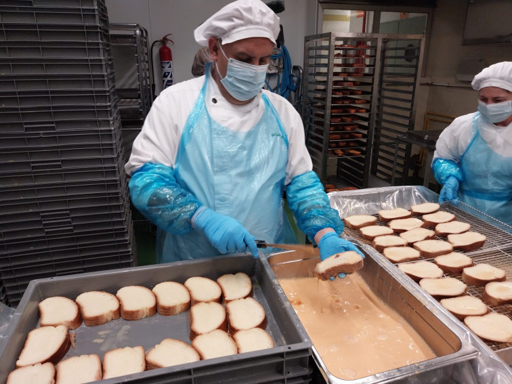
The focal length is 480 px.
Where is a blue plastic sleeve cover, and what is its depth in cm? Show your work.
Pixel: (162, 198)
Edge pixels: (137, 170), (191, 229)
Size in the image = sqrt((191 - 137)^2 + (229 - 170)^2) = 80 px
Real size: about 24.1 cm
Distance from the camera = focal length * real size / size in the image = 480 * 24.1 / 80 = 144.6 cm
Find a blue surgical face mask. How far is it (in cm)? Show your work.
Pixel: (242, 78)
Edge pixels: (215, 64), (262, 87)
Size in the image = sqrt((262 - 215)^2 + (87 - 64)^2) = 52 px
Real size: about 16.4 cm
Distance from the camera = focal length * real size / size in the image = 480 * 16.4 / 52 = 151.4 cm
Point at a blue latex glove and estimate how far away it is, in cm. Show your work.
Pixel: (224, 231)
Edge pixels: (194, 213), (257, 252)
Size in the image = sqrt((257 - 194)^2 + (252 - 213)^2) = 74 px
Real size: about 21.2 cm
Distance from the camera = focal length * real size / size in the image = 480 * 21.2 / 74 = 137.5 cm
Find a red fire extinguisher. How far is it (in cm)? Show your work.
Pixel: (166, 61)
Edge pixels: (165, 35), (166, 87)
Size in the image = sqrt((166 - 165)^2 + (87 - 35)^2) = 52 px
Real size: about 39.9 cm
Distance from the camera = focal length * real size / size in the image = 480 * 39.9 / 52 = 368.3 cm
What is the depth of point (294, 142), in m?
1.65
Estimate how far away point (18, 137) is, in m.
1.73
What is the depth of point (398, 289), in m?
1.38
